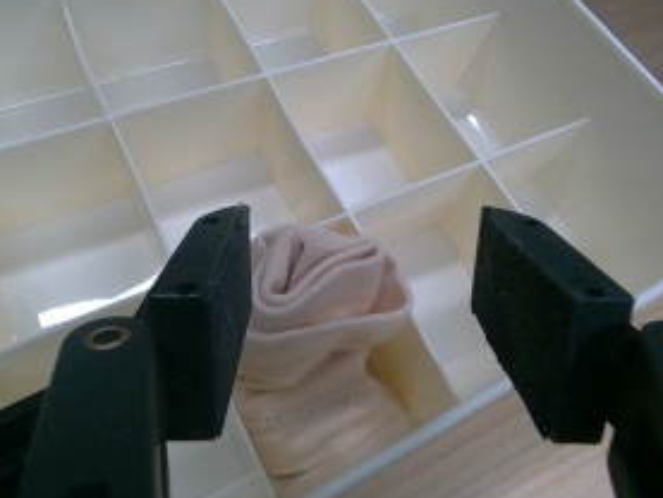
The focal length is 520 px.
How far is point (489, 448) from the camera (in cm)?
19.1
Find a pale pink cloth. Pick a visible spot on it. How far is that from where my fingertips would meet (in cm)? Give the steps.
Where the fingertips would meet: pixel (358, 253), depth ≈ 11.4 cm
Pale pink cloth: pixel (333, 298), depth ≈ 13.8 cm
Forward = object depth − fingertip depth = 13.8 − 11.4 = 2.4 cm
Right of the fingertips ≈ -0.4 cm
Down from the fingertips ≈ 1.3 cm
Total distance = √(forward² + right² + down²) = √(2.4² + (-0.4)² + 1.3²) = 2.8 cm
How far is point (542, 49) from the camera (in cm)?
21.7
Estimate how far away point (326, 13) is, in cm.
24.9
